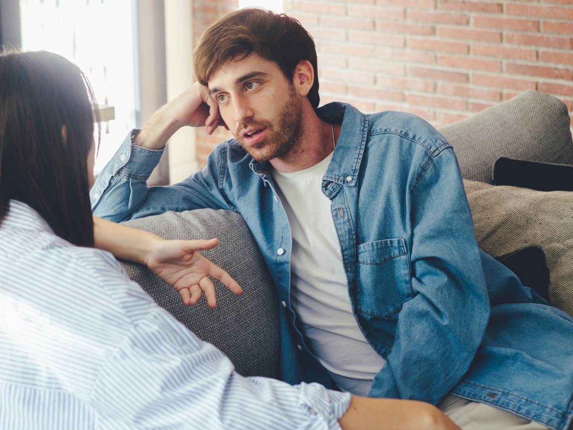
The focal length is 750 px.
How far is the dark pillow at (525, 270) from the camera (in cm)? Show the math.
Edges: (500, 256), (549, 302)
Real size ≈ 15.3 cm
Size in pixels = √((549 - 500)² + (302 - 256)²) = 67 px
Depth = focal length × real size / size in pixels = 750 × 15.3 / 67 = 171.3 cm
